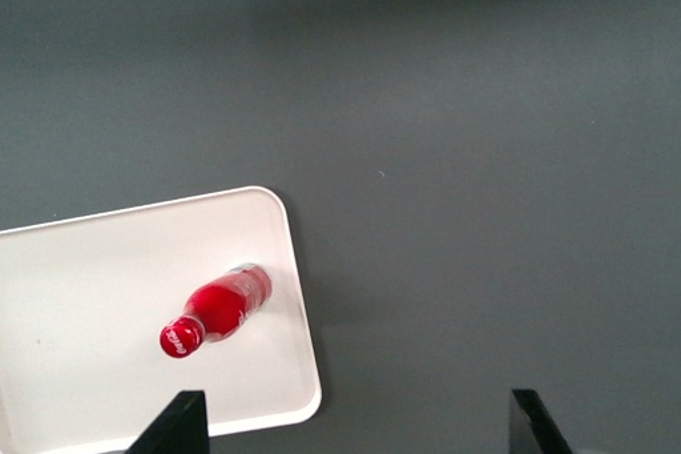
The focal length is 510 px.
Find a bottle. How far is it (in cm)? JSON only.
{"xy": [221, 305], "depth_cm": 42.0}
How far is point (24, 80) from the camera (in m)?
0.54
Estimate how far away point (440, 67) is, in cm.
53.6
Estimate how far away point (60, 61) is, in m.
0.54
